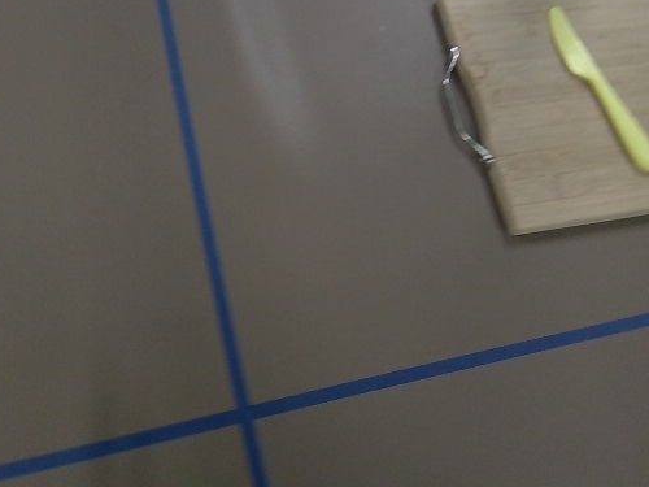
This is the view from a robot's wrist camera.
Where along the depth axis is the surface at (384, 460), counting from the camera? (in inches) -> Its depth is about 17.0 inches.
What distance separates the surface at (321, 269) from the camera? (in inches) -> The depth is 18.5 inches.
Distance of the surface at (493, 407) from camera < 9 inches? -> nope
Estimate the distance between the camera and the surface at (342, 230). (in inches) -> Maybe 18.9 inches.
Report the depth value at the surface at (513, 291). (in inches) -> Estimated at 18.7 inches.
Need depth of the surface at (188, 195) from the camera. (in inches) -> Around 18.9 inches.
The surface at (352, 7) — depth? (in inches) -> About 21.3 inches from the camera.
